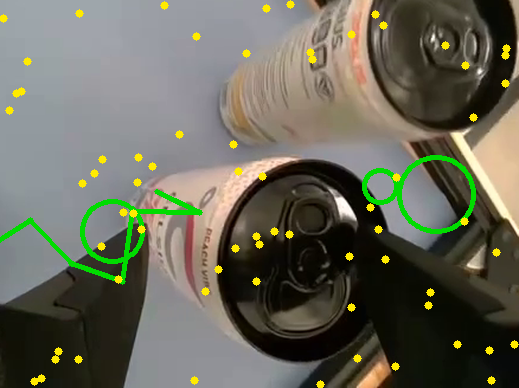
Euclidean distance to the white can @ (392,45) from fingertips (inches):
2.8
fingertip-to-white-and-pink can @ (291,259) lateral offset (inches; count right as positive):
0.3
